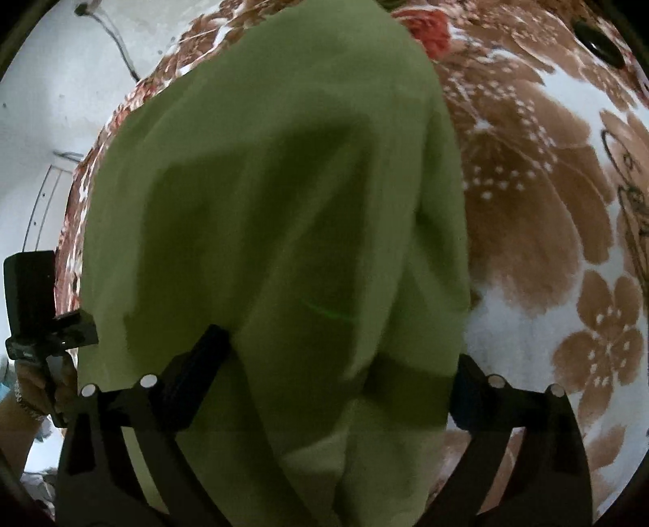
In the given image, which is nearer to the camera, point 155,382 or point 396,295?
point 155,382

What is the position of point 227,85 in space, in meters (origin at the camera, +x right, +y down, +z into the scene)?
(-0.059, -0.108, 0.114)

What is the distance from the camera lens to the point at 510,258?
0.096 metres

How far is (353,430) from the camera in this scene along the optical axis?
0.095 m

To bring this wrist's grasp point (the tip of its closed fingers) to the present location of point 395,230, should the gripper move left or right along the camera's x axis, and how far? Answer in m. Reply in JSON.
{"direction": "right", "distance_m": 0.026}

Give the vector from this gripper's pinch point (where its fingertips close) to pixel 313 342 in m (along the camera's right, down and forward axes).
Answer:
(-0.006, -0.005, -0.034)

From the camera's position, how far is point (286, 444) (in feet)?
0.311

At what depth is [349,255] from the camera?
95mm

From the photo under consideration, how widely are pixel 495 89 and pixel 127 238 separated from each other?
0.884ft

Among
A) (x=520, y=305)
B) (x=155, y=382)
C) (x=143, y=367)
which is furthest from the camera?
(x=143, y=367)

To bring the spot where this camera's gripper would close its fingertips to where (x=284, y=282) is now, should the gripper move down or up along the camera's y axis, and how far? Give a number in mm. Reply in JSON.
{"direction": "up", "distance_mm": 29}

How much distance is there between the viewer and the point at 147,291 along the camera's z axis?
121mm

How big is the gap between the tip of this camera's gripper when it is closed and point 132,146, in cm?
19.2

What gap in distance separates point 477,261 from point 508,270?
1.7cm

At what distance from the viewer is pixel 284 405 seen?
9.7 cm

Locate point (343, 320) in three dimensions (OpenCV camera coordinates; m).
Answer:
(0.007, 0.021, 0.094)

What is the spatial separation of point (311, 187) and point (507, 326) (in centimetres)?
10.9

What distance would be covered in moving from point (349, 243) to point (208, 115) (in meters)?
0.111

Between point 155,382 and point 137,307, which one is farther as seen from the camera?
point 137,307

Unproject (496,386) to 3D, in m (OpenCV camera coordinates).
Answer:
(0.059, 0.042, 0.063)

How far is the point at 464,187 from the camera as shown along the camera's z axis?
11.3 cm

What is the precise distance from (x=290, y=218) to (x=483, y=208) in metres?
0.096

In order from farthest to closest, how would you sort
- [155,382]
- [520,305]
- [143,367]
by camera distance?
[143,367] → [520,305] → [155,382]

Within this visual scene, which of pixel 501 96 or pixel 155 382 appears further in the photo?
pixel 501 96

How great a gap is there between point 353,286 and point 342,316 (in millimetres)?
12

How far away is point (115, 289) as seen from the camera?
0.123 metres

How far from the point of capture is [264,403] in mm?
100
